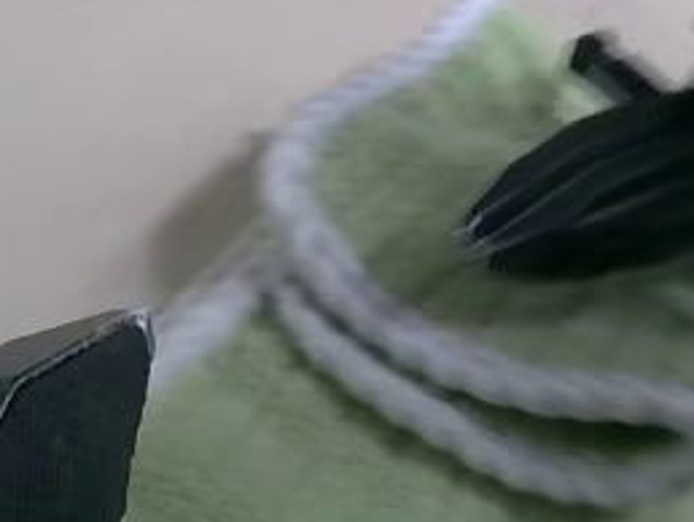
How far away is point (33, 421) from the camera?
0.077 metres

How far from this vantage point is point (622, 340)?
0.225m

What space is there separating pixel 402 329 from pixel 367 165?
51 mm

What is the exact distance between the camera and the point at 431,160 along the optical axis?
260mm

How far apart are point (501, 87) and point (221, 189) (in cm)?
8.9

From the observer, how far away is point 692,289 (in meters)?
0.241

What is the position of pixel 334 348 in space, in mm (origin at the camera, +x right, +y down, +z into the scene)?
(-2, 17, 213)

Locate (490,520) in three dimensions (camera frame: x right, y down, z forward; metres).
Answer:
(0.027, 0.048, 0.197)

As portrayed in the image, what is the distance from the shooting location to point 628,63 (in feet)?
0.828

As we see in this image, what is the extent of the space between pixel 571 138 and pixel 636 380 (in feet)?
0.170

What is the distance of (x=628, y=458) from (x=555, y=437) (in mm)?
15

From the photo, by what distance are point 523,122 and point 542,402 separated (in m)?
0.098

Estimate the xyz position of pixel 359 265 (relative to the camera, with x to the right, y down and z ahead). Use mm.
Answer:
(3, 1, 230)

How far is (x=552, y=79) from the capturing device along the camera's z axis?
30.3cm

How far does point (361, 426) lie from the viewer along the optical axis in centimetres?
20.4

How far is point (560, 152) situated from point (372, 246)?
0.047 m

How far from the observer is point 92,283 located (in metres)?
0.218

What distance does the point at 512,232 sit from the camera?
7.87 inches
